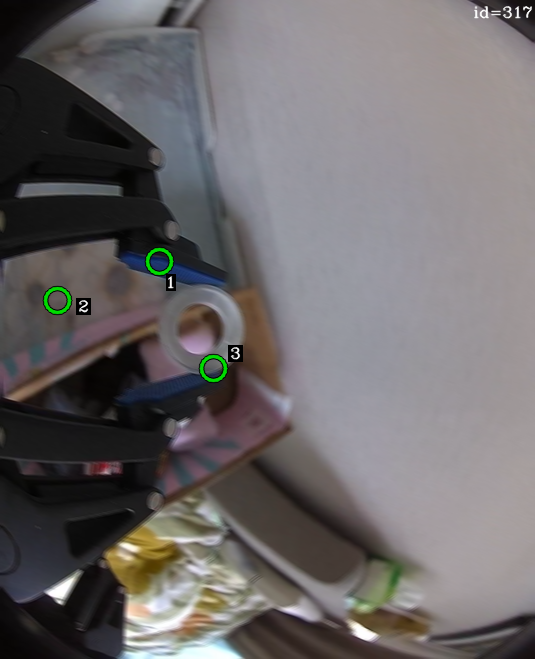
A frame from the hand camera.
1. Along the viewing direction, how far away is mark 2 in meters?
Depth: 0.208 m.
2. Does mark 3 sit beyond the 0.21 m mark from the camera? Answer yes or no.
No
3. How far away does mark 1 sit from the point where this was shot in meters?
Estimated at 0.074 m.
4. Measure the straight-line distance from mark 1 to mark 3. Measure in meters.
Approximately 0.061 m.
